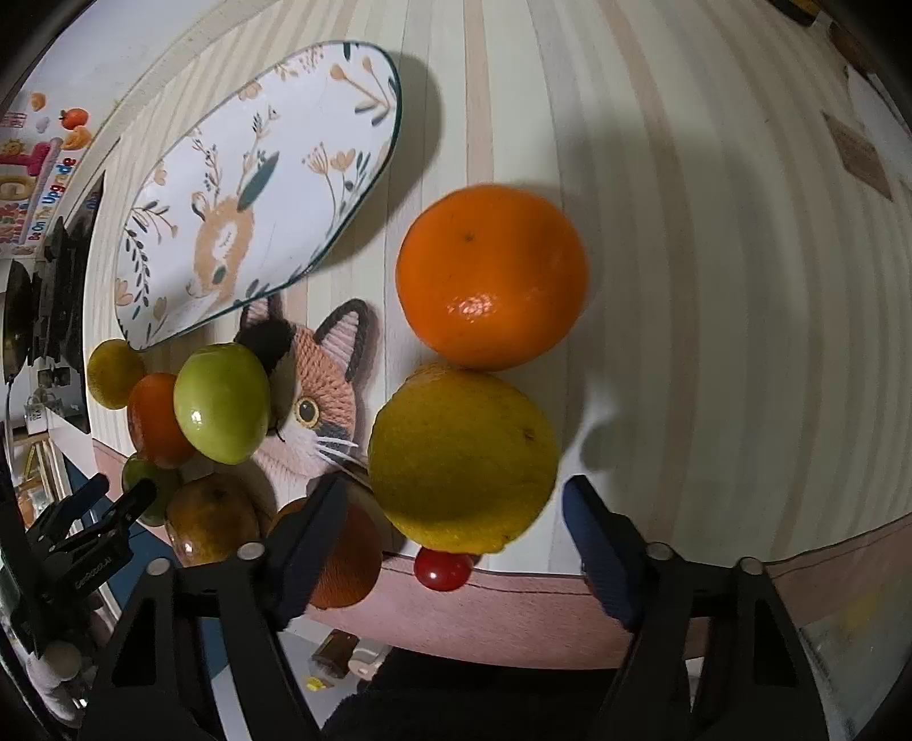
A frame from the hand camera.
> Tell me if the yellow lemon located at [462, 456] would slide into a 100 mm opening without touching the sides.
Yes
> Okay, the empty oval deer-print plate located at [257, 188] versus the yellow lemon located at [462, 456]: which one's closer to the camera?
The yellow lemon
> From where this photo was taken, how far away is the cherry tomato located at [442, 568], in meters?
0.139 m
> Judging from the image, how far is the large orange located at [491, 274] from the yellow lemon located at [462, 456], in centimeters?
5.1 cm
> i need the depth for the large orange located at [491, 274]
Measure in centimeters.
9.3 cm
